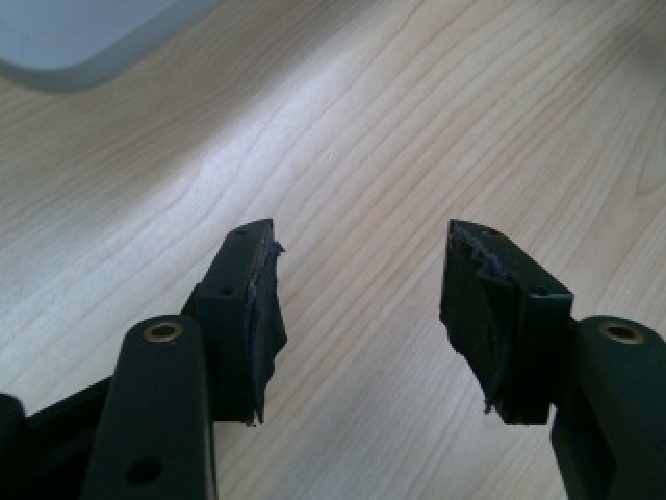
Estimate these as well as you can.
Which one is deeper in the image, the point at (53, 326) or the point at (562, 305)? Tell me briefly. The point at (53, 326) is the farther one.
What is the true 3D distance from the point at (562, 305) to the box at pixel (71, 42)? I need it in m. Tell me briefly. About 0.148 meters apart.
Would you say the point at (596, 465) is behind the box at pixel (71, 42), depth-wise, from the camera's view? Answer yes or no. No
